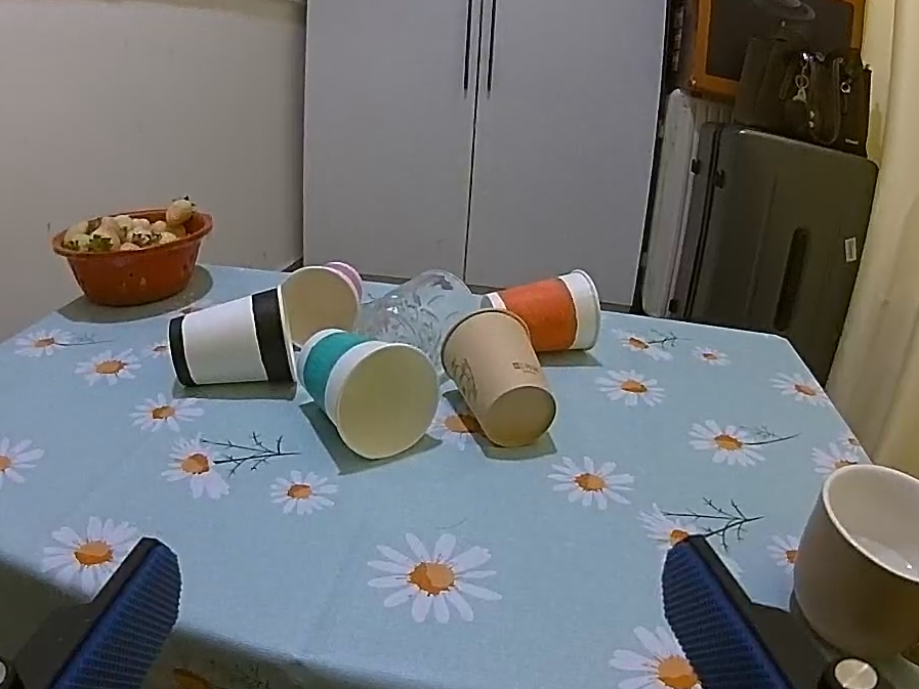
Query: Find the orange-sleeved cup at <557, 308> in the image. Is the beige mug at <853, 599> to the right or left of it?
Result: Right
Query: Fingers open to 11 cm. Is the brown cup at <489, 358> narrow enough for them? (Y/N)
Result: Y
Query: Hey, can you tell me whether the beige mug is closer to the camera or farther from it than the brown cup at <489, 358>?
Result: Closer
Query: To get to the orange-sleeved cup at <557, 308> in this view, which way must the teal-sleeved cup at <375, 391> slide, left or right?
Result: Right
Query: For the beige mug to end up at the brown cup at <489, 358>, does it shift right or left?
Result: Left
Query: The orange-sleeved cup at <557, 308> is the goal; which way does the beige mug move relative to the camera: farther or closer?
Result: Farther
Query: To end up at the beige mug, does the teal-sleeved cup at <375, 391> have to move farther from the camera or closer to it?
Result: Closer
